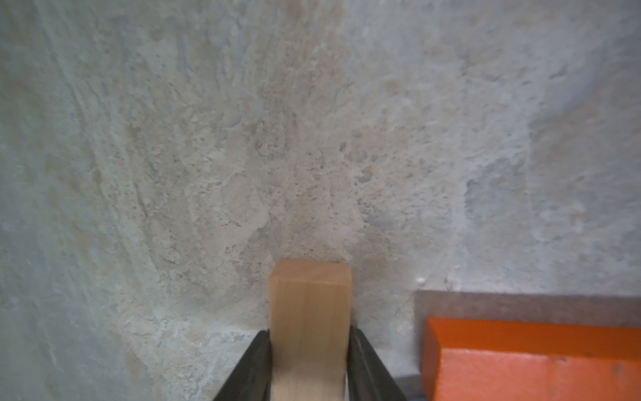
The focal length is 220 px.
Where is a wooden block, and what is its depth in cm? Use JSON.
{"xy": [310, 287], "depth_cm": 7.5}
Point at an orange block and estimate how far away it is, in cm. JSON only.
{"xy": [486, 361], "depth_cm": 7.6}
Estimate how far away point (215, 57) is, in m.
0.07
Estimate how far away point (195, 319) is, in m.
0.10
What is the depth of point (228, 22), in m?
0.07
